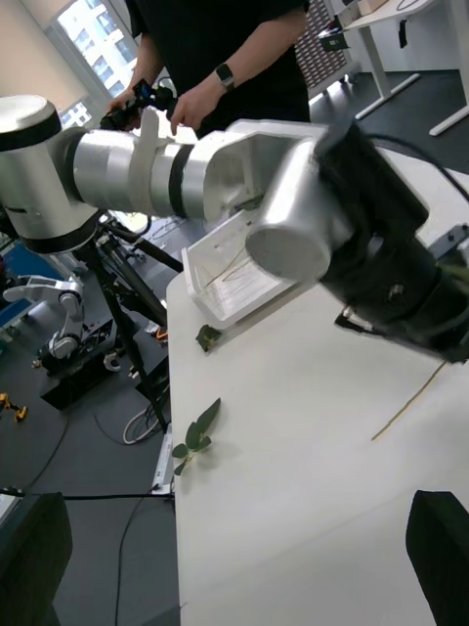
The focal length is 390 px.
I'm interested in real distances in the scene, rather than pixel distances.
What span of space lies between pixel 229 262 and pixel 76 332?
1.970m

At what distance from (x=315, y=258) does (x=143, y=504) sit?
166.8 centimetres

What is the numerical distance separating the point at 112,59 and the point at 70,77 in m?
0.451

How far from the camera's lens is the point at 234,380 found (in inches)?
27.64

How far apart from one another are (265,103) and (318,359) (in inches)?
33.06

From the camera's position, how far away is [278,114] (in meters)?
1.137

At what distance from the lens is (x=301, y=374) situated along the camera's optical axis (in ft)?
2.035

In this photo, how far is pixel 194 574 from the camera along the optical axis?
485 millimetres

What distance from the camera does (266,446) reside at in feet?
1.840

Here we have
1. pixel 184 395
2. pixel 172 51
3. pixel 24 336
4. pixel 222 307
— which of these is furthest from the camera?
pixel 24 336

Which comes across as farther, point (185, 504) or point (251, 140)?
point (185, 504)

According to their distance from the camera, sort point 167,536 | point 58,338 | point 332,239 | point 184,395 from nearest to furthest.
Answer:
point 332,239 → point 184,395 → point 167,536 → point 58,338

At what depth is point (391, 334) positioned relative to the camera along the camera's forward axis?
353mm

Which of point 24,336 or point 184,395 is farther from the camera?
point 24,336

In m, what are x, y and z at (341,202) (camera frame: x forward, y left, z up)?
(0.274, -0.080, 0.080)

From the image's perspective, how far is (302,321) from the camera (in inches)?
27.90

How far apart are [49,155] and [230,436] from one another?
464 mm

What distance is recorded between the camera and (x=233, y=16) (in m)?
0.972

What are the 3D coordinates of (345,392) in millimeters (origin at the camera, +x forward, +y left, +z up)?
(548, -165, -112)

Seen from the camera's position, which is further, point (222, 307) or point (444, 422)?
point (222, 307)

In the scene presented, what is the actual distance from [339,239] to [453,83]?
3.069 meters

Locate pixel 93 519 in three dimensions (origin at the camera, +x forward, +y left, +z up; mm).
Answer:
(1739, 623, -939)

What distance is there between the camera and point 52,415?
2.645 m
